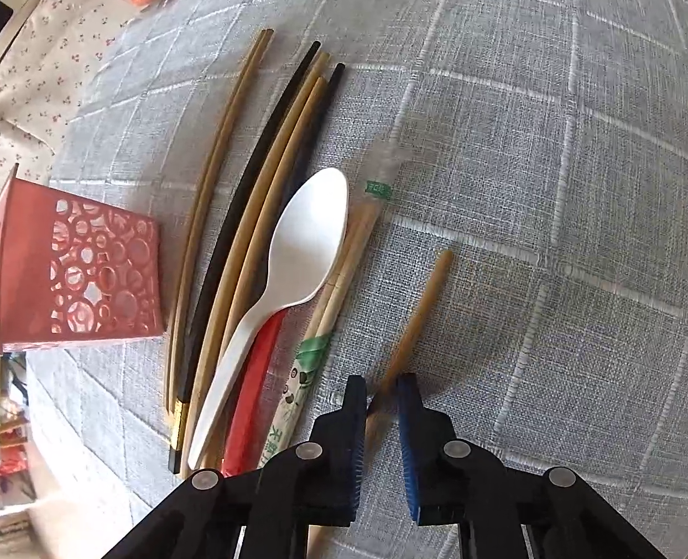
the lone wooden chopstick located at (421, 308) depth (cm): 12
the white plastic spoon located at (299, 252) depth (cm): 13
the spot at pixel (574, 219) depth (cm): 10
